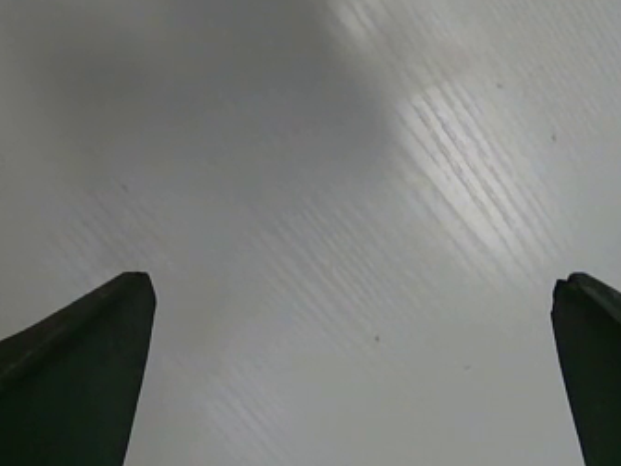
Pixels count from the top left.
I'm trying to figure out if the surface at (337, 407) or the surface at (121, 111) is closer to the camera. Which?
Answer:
the surface at (121, 111)
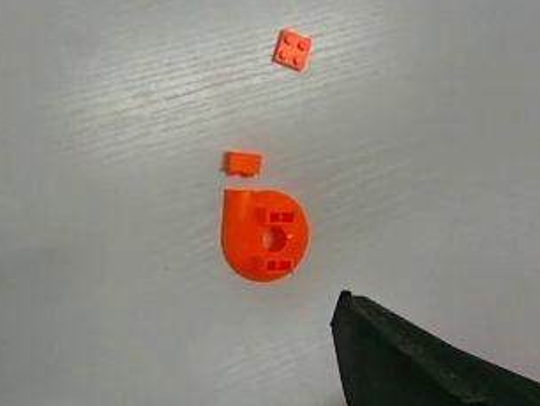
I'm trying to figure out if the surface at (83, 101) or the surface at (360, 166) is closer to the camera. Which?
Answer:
the surface at (83, 101)
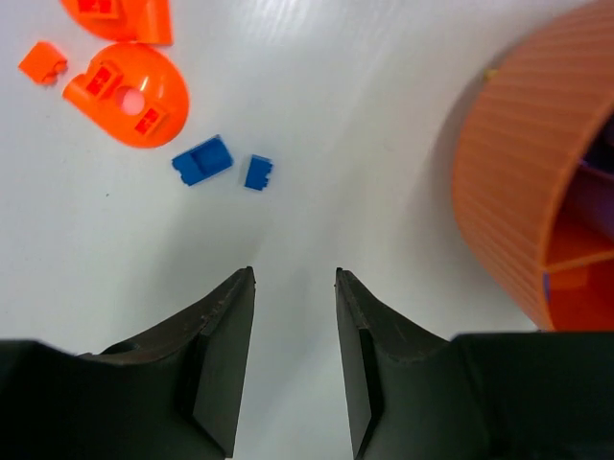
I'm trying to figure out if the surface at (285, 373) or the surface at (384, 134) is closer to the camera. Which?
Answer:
the surface at (384, 134)
